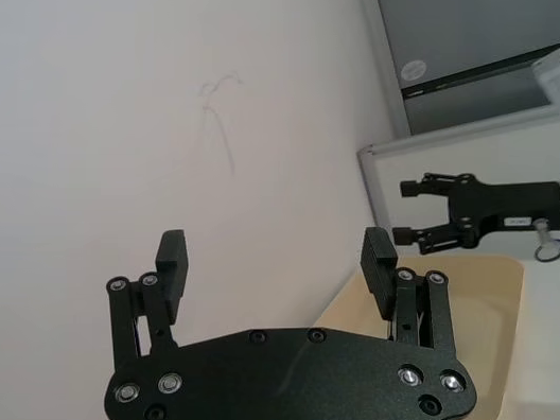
In camera coordinates, the spot at (x=381, y=1) has a depth of 1063 mm.
Taking depth into account, the spot at (x=9, y=33) and the spot at (x=163, y=125) are 190 mm apart.
Measured in 3D, the distance from the spot at (x=331, y=13) to the spot at (x=105, y=228) is 719 mm.
In the depth comparison of the spot at (x=9, y=33) and the spot at (x=353, y=10), the closer one is the spot at (x=9, y=33).
Of the spot at (x=275, y=300) and the spot at (x=163, y=125), the one in front from the camera's view is the spot at (x=163, y=125).
The picture puts the spot at (x=105, y=228) at a depth of 453 mm.
